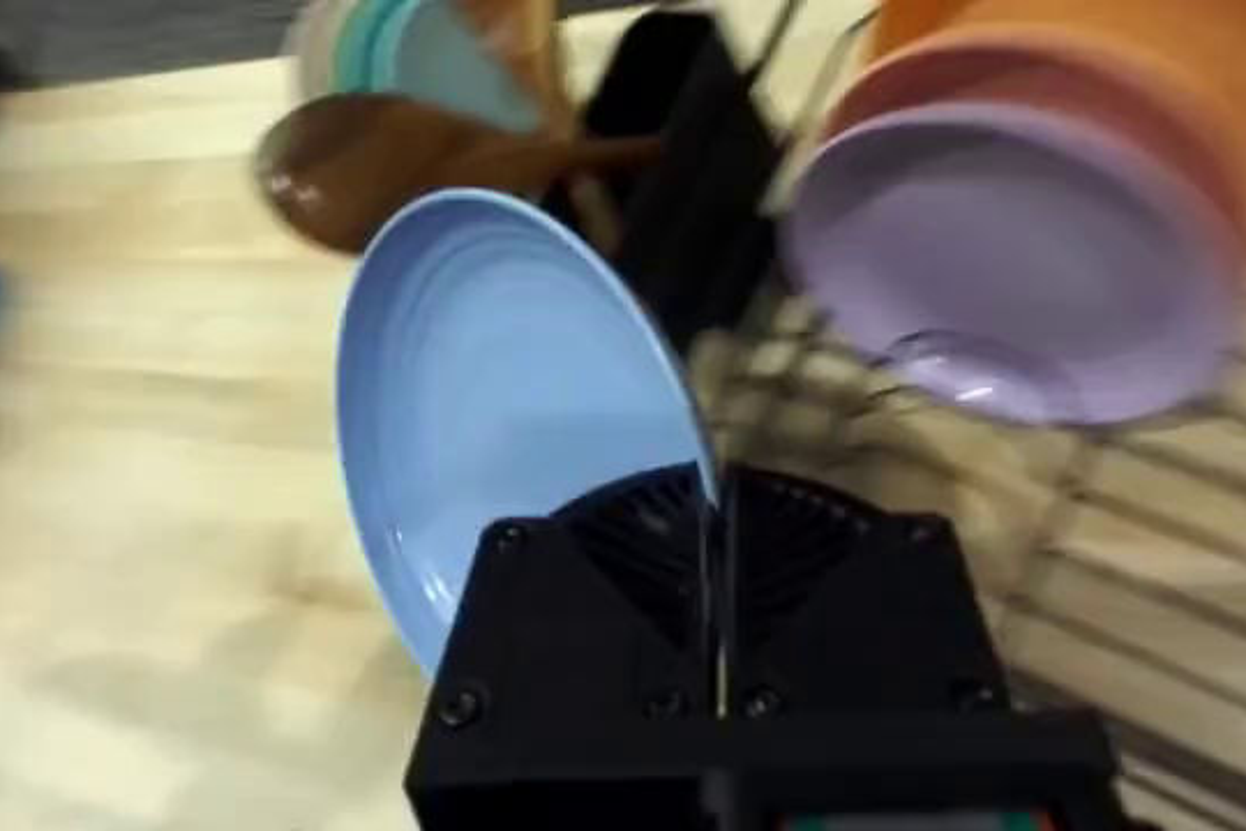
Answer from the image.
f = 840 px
### Tell me how wide the purple plate at (x=1011, y=261) is.
(A) 95 millimeters (B) 171 millimeters (C) 306 millimeters
B

### Who's farther from the camera here, the purple plate at (x=1011, y=261) or the blue plate at (x=515, y=395)?
(A) the purple plate (B) the blue plate
A

